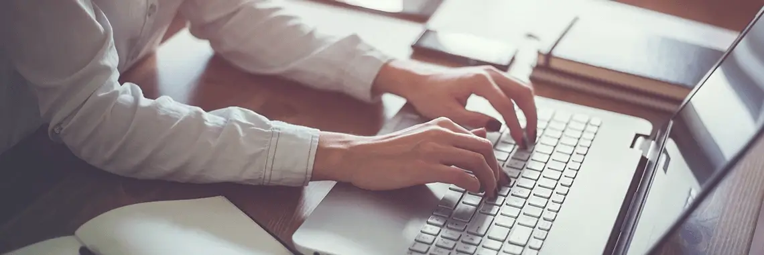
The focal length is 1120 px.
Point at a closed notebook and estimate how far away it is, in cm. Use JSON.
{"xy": [632, 58], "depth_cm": 129.5}
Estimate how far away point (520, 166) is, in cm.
114.8
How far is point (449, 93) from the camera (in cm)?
123.7
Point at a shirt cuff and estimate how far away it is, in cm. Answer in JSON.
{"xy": [290, 155], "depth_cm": 111.0}
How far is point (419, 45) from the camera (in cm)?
137.2
